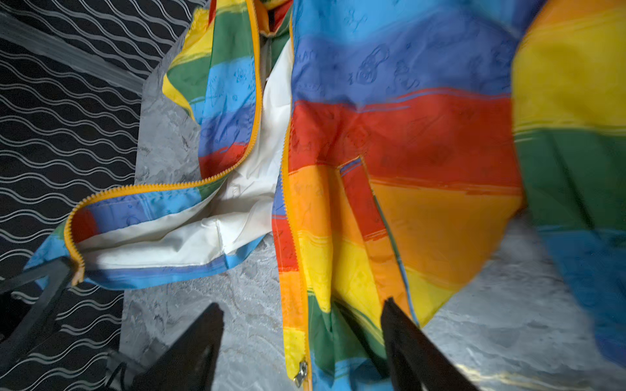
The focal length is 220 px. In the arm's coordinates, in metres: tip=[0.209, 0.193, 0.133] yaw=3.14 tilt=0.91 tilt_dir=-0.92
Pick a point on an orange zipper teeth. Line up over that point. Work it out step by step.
Orange zipper teeth: pixel (131, 189)
Where the gripper would land: (377, 281)
Gap right in the image ~ -0.207 m
Gap up in the image ~ 0.078 m
Image right, in the arm's axes = (cos(yaw), sin(yaw)) = (cos(3.14), sin(3.14)) = (-1.000, 0.002)
Image up, in the arm's axes = (-sin(yaw), cos(yaw)) = (-0.002, -1.000)
Move = gap right * image right + gap up * image up = -0.207 * (-1.000, 0.002) + 0.078 * (-0.002, -1.000) = (0.207, -0.078) m
New position = tip + move = (0.209, 0.193) + (0.207, -0.078) = (0.416, 0.115) m
Length of the move = sqrt(0.207**2 + (-0.078)**2) = 0.221 m
Lined up to begin with (within 0.02 m)? 0.221 >= 0.02, so no
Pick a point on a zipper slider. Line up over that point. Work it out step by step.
Zipper slider: pixel (301, 376)
Where the gripper would land: (377, 281)
Gap right in the image ~ -0.093 m
Gap up in the image ~ -0.097 m
Image right, in the arm's axes = (cos(yaw), sin(yaw)) = (cos(3.14), sin(3.14)) = (-1.000, 0.002)
Image up, in the arm's axes = (-sin(yaw), cos(yaw)) = (-0.002, -1.000)
Move = gap right * image right + gap up * image up = -0.093 * (-1.000, 0.002) + (-0.097) * (-0.002, -1.000) = (0.093, 0.097) m
New position = tip + move = (0.209, 0.193) + (0.093, 0.097) = (0.302, 0.290) m
Length of the move = sqrt(0.093**2 + 0.097**2) = 0.134 m
Lined up to begin with (within 0.02 m)? 0.134 >= 0.02, so no
